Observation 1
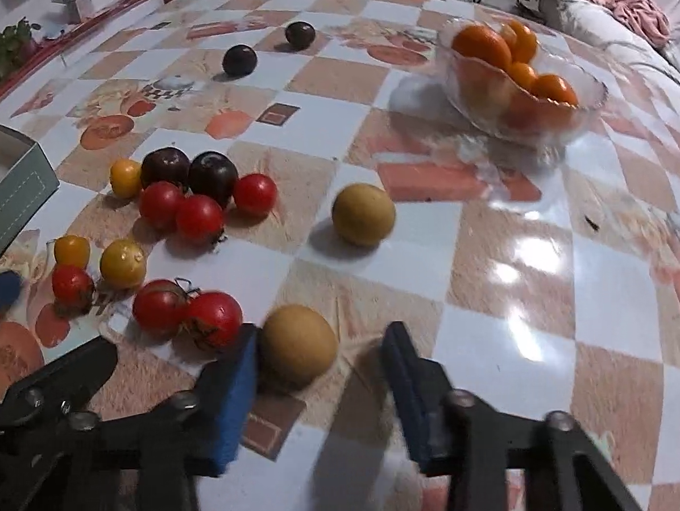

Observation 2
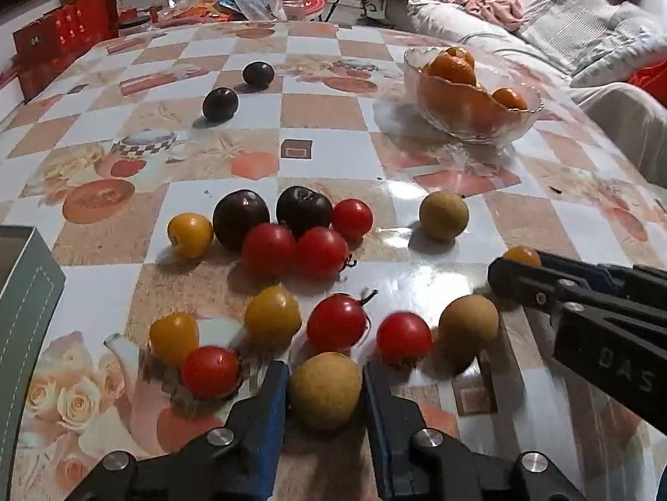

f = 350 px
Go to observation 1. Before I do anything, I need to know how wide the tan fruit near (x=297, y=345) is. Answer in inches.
1.0

